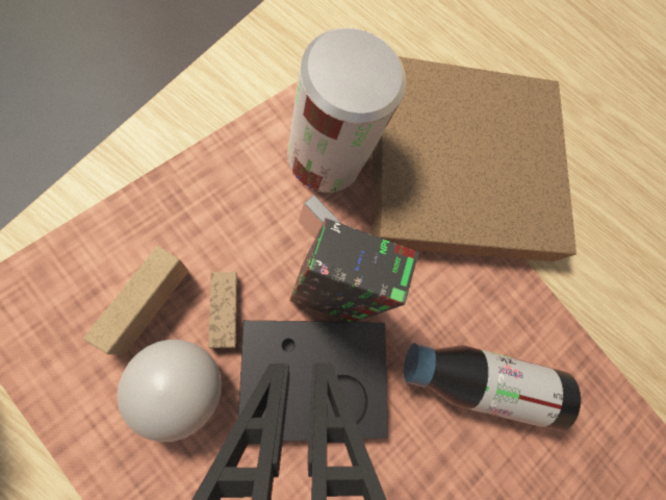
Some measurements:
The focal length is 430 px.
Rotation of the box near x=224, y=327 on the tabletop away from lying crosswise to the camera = 88°
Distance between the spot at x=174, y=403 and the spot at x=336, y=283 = 0.123 meters
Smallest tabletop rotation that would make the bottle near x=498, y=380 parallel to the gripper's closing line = 14°
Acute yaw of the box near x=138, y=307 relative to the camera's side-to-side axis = 58°
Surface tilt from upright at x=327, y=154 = 0°
